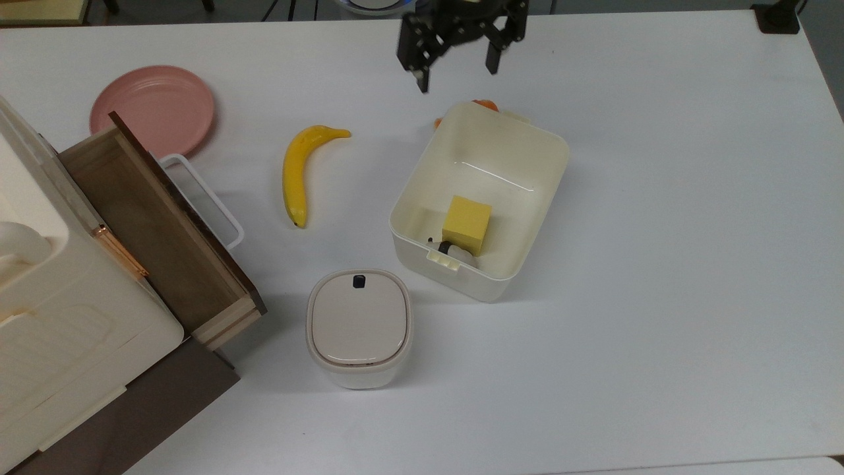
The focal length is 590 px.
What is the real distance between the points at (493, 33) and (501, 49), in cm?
3.7
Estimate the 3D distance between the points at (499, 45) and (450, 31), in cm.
7.7
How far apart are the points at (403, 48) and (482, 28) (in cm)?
9.0
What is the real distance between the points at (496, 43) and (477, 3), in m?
0.098
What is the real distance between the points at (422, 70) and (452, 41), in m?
0.048
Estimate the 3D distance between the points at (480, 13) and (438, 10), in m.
0.046
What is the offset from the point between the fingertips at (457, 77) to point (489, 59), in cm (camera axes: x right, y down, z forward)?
4.0, -2.2, 0.0
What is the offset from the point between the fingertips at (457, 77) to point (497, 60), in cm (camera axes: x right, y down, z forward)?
4.8, -1.7, -1.3
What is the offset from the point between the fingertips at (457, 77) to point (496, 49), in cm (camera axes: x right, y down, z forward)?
4.5, -2.7, -2.4
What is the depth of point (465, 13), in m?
0.596
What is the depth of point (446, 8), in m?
0.603
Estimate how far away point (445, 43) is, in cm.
64.0
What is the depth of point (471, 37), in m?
0.657
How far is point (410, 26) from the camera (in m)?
0.616
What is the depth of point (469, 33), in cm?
65.2
